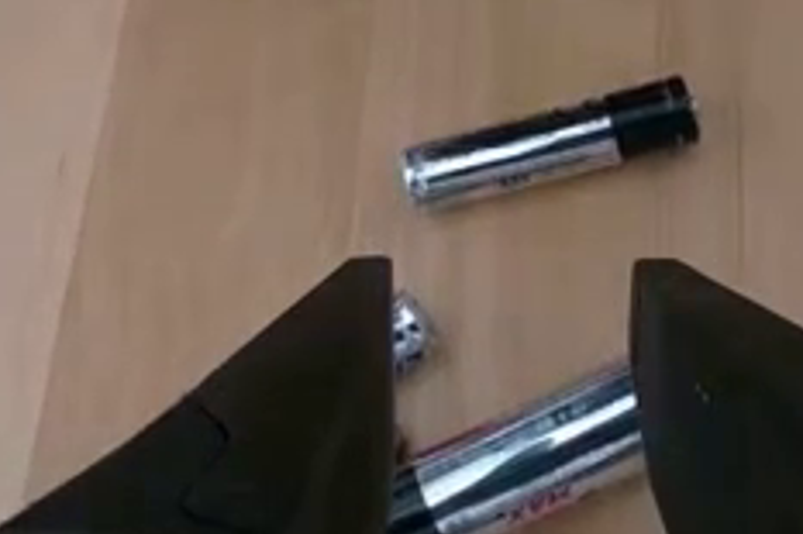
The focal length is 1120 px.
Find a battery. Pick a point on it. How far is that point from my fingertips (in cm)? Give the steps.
Where the fingertips would meet: at (533, 314), depth ≈ 11.0 cm
Battery: at (622, 125), depth ≈ 15.9 cm
Ahead = object depth − fingertip depth = 15.9 − 11.0 = 4.9 cm
Right of the fingertips ≈ 1.7 cm
Down from the fingertips ≈ -1.8 cm
Total distance = √(ahead² + right² + down²) = √(4.9² + 1.7² + (-1.8)²) = 5.5 cm
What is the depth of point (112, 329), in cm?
17.4
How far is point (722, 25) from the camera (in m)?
0.169
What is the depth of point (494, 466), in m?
0.143
